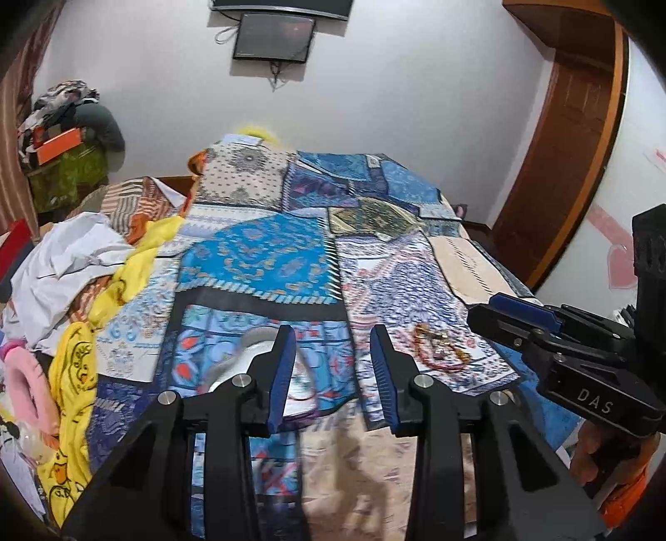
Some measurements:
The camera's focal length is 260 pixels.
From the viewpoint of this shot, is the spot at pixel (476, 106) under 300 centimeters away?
yes
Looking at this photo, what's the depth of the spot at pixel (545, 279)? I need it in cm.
103.8 centimeters
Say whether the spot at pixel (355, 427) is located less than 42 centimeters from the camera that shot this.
yes
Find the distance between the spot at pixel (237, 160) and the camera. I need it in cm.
58.7 centimeters
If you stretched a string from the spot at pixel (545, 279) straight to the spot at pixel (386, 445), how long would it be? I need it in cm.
141.7 centimeters
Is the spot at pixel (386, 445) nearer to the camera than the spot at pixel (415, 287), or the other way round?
the spot at pixel (386, 445)
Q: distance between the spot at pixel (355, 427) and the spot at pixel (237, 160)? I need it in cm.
63.6 centimeters
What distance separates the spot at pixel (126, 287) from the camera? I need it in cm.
32.4 centimeters
